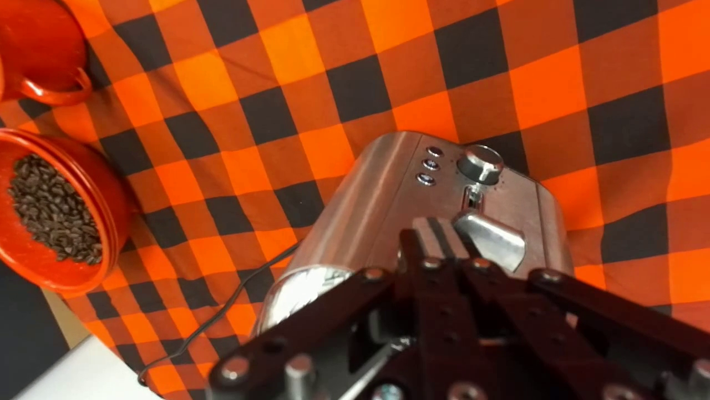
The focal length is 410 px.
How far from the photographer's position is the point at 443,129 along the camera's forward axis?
0.995ft

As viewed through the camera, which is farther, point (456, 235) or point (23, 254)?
point (23, 254)

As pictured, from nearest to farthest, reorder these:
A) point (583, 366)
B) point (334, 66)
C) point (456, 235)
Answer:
point (583, 366)
point (456, 235)
point (334, 66)

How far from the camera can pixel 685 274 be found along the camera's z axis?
0.30 metres

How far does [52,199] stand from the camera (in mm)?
397

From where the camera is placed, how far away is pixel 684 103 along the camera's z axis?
0.832 ft

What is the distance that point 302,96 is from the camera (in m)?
0.32

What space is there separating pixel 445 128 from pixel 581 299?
0.682 feet

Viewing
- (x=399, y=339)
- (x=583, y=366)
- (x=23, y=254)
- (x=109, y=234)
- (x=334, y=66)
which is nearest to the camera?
(x=583, y=366)

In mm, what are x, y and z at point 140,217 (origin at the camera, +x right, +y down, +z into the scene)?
(-226, 17, 428)

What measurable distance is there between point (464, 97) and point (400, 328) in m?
0.21

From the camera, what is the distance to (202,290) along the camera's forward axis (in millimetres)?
449

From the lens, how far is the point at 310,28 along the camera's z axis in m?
0.30

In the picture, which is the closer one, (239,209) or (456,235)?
(456,235)

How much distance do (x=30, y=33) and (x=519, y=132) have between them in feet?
1.23

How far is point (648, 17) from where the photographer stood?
0.24 metres

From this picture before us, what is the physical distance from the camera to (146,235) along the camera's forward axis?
0.44 m

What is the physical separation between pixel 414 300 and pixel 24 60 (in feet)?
1.17

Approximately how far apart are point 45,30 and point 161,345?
0.36 m

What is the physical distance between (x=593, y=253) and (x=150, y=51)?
39.3cm

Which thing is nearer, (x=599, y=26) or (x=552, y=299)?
(x=552, y=299)

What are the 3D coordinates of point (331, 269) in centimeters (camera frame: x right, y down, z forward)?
(-0.9, 2.7, 16.2)

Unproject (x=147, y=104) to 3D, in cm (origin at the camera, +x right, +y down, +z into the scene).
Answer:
(-18.8, -8.8, 36.8)
